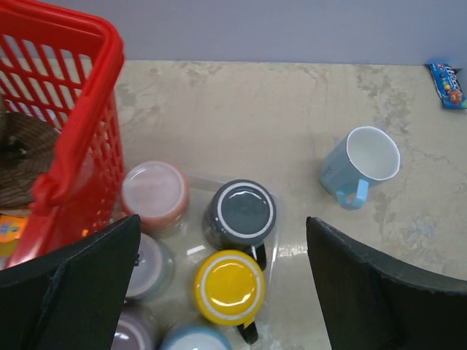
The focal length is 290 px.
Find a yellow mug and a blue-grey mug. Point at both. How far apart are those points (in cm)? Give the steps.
Yellow mug: at (229, 280), depth ≈ 32.1 cm
Blue-grey mug: at (363, 160), depth ≈ 42.6 cm
Difference in the image plane ≈ 24.4 cm
Depth difference = 42.6 - 32.1 = 10.5 cm
Total distance = √(difference in the image plane² + depth difference²) = √(24.4² + 10.5²) = 26.6 cm
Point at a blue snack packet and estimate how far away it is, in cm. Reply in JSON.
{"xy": [448, 87], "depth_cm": 60.3}
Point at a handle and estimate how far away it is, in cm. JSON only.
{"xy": [357, 203], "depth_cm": 37.9}
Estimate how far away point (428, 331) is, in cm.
5.7
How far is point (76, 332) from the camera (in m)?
0.089
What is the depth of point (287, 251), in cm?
43.5
